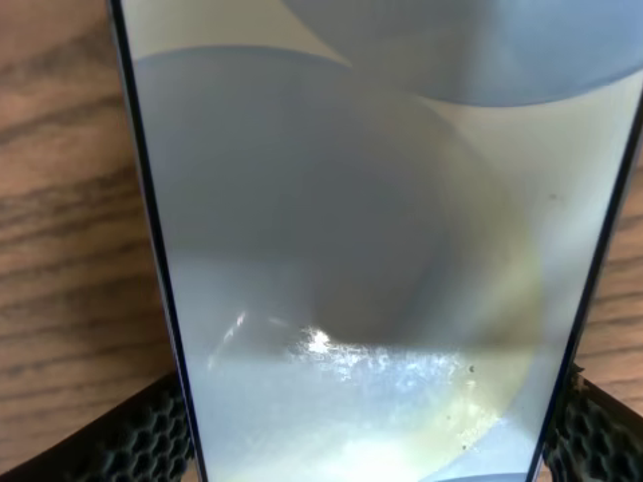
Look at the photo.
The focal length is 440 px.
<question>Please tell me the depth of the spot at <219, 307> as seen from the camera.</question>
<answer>About 8 cm</answer>
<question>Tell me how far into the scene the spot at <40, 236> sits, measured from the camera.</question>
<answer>About 8 cm</answer>
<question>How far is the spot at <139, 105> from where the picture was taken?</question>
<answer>About 7 cm</answer>
